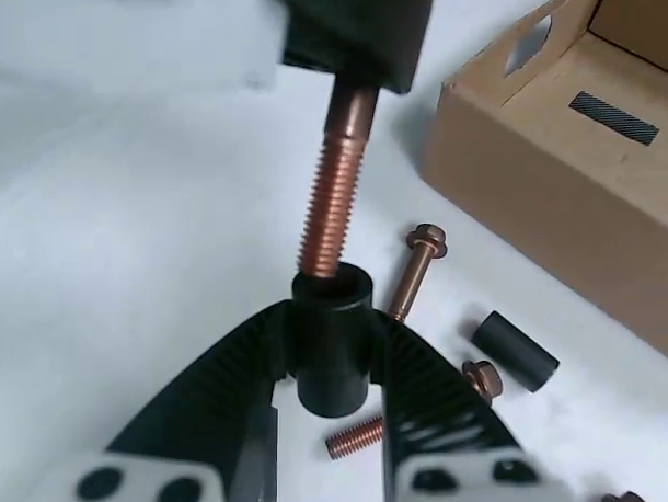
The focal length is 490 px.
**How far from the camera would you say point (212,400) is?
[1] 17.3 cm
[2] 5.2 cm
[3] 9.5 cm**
3

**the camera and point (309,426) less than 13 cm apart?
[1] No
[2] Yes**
1

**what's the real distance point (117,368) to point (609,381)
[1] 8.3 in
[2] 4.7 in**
1

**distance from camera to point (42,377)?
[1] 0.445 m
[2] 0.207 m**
2

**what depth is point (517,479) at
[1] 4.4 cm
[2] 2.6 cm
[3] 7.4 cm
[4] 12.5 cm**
3

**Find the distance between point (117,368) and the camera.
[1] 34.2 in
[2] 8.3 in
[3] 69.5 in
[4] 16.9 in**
2

